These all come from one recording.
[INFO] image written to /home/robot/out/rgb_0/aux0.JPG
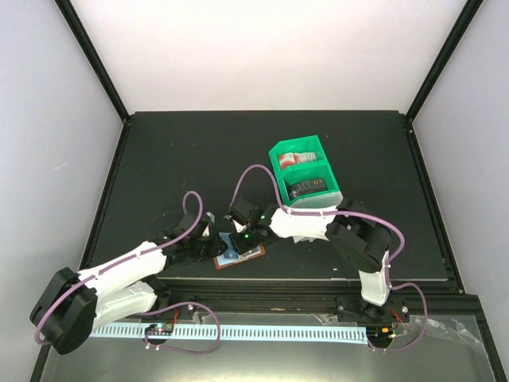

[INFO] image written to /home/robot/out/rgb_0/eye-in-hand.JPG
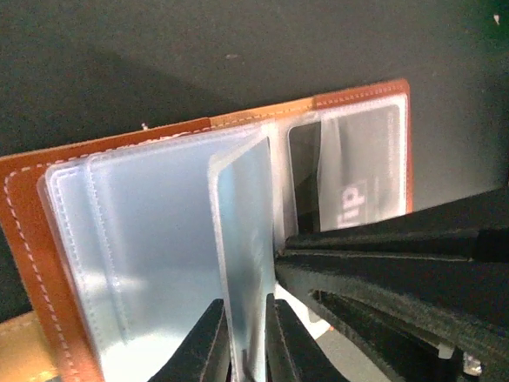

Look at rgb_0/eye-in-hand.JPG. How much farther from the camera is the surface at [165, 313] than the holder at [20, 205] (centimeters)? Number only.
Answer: 2.6
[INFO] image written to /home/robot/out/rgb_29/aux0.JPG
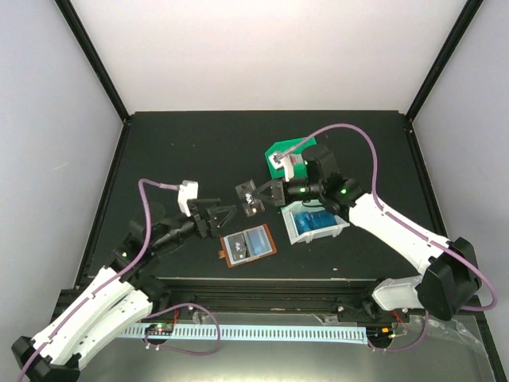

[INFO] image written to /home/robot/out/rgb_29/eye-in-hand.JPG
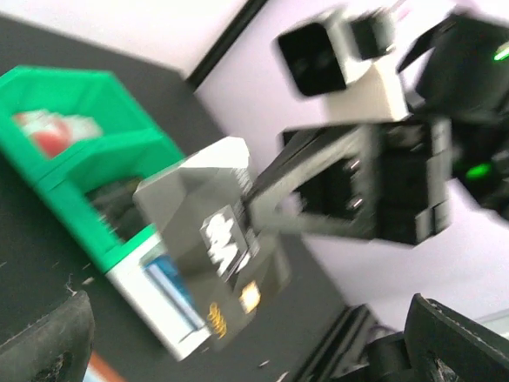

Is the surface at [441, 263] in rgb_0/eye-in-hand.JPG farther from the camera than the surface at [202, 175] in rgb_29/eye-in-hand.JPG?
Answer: No
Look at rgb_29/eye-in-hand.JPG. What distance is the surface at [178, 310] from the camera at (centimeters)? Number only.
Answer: 35.3
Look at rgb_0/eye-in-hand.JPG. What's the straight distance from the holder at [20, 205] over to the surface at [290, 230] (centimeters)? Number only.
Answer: 8.4
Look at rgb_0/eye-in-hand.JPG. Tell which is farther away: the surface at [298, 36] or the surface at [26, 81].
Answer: surface at [298, 36]
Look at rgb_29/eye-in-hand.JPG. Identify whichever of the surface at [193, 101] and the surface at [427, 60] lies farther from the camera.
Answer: surface at [193, 101]
